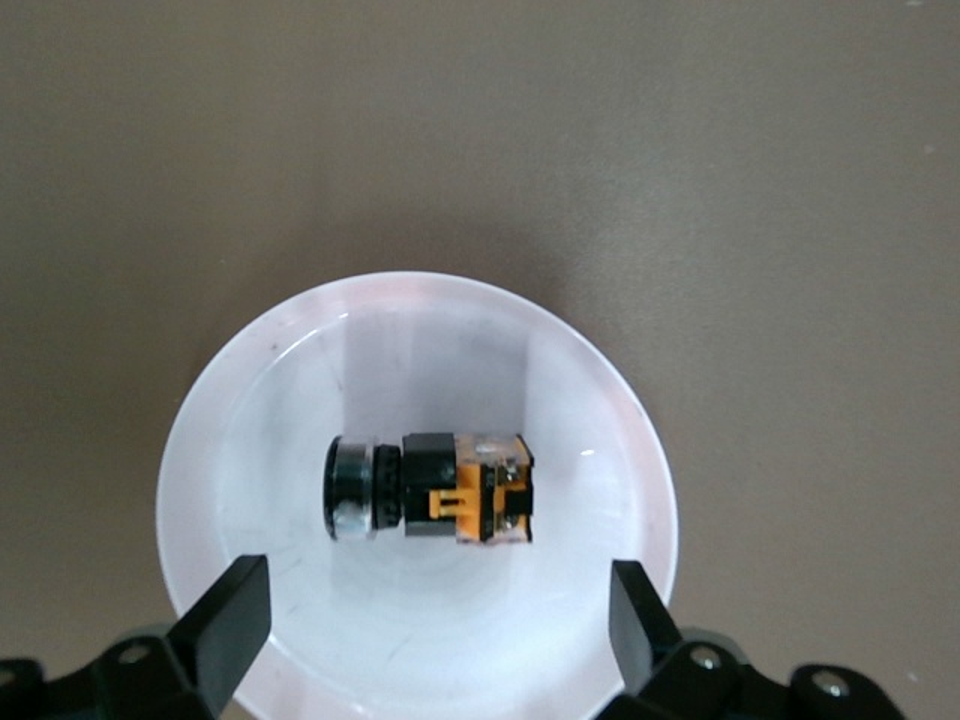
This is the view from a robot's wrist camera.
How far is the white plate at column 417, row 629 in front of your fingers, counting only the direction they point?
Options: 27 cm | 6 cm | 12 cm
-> 6 cm
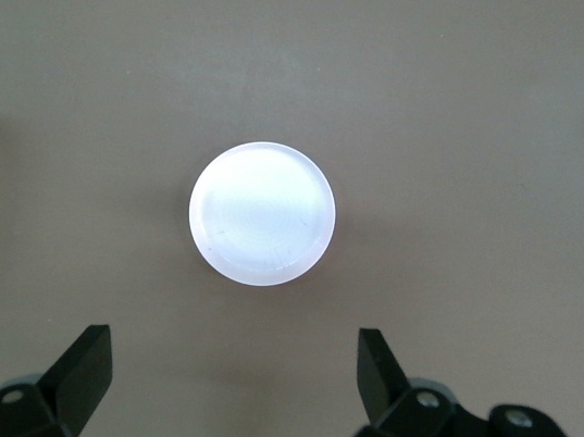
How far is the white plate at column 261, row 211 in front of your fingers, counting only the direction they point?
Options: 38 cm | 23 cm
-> 38 cm
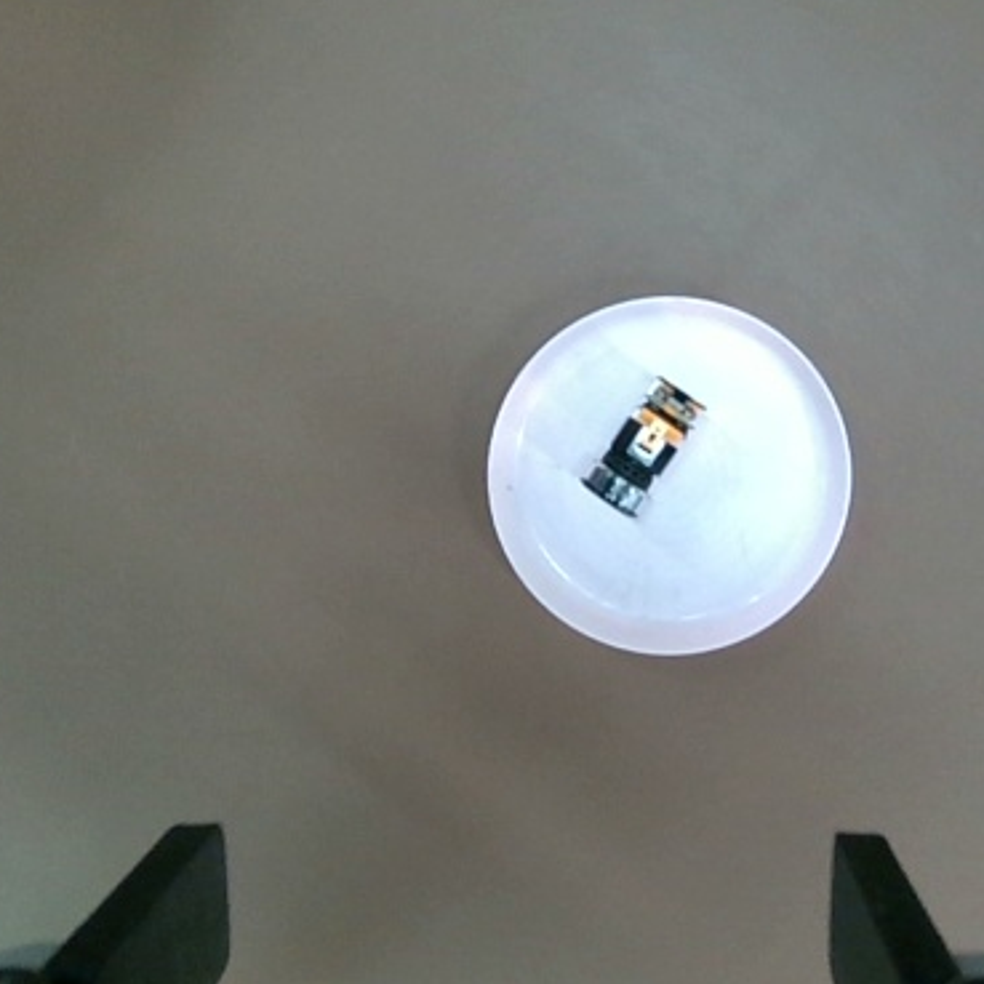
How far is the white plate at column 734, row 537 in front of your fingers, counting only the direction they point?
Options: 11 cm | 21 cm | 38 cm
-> 38 cm
